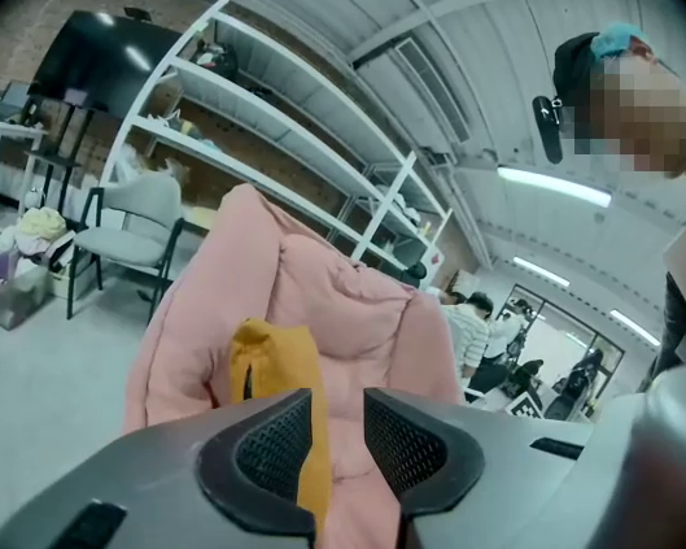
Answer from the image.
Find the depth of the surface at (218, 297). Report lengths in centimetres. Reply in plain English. From the lens, the surface at (218, 297) is about 19.5 centimeters away.
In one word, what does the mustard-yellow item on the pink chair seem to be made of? Fabric
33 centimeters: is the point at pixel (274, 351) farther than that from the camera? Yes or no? No
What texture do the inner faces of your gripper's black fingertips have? A fine raised grid texture
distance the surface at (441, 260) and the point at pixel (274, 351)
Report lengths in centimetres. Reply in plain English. The estimated distance from the point at pixel (274, 351) to the surface at (441, 260) is 297.6 centimeters.
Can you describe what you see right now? My gripper is in front of a padded pink chair with a mustard-yellow cloth item on it, in a room with white shelving, a grey chair, a large dark screen and several people.
